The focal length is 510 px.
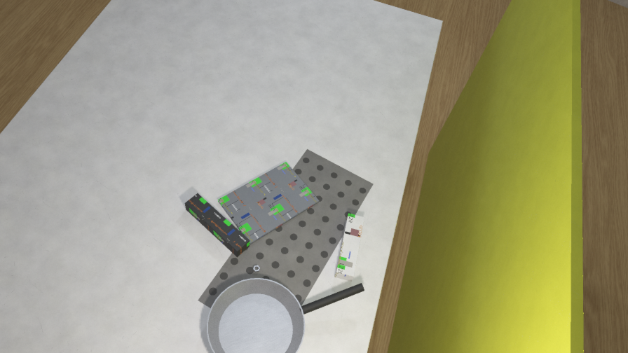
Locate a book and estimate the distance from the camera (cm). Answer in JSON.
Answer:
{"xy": [268, 202], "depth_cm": 148.8}

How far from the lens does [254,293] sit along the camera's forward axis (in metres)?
1.340

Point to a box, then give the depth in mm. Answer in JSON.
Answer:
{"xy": [350, 247], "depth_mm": 1413}

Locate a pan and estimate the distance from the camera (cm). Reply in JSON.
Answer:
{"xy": [262, 317], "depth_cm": 131.0}

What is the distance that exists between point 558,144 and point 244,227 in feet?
2.686

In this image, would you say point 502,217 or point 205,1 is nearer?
point 502,217

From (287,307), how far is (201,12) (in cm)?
115.2

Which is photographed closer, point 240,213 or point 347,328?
point 347,328

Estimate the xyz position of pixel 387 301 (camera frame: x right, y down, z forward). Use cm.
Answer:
(32.1, 54.8, 224.9)

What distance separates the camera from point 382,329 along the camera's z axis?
2.179 metres

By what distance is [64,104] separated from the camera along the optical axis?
5.229 feet

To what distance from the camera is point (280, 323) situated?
51.47 inches

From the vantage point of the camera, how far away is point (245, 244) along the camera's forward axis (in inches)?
54.32

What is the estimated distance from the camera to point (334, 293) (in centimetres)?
131.2

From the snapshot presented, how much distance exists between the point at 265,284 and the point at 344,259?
22.4cm

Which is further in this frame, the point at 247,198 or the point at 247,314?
the point at 247,198

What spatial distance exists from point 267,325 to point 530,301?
2.109 ft

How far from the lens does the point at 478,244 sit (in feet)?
4.492

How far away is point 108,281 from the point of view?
4.314 ft

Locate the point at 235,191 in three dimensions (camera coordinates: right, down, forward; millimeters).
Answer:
(-229, 44, 1493)
